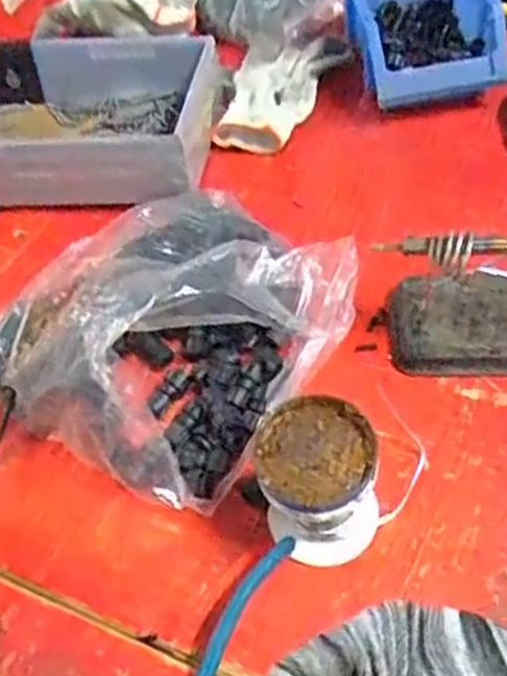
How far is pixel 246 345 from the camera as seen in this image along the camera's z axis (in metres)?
0.560

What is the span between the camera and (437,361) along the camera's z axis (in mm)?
528

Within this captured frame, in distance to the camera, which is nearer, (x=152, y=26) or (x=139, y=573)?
(x=139, y=573)

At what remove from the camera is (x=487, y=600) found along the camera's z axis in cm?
44.6

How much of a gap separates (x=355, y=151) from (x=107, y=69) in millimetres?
254

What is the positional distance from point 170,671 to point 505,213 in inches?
16.39

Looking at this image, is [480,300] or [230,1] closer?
[480,300]

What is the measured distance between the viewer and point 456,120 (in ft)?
2.255

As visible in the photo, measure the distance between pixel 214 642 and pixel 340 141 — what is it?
17.44 inches

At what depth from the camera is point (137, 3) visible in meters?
0.795

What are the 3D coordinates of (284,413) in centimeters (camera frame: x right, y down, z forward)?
(1.8, 4.2, 45.1)

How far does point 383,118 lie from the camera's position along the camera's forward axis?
0.707 m

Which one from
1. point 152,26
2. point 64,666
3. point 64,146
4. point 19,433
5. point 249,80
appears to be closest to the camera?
point 64,666

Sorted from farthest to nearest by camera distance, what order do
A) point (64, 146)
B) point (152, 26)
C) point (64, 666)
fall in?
point (152, 26), point (64, 146), point (64, 666)

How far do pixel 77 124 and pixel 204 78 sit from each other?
14.3cm

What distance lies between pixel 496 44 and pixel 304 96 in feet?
0.580

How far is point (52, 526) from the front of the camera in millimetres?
498

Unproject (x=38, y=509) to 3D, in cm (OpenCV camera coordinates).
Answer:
(-13.3, 10.5, 50.7)

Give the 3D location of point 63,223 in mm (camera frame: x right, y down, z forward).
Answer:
(-160, -97, 670)

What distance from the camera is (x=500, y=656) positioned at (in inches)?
9.75

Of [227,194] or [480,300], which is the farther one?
[227,194]

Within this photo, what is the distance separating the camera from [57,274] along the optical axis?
22.12 inches

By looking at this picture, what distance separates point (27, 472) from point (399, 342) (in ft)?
0.849
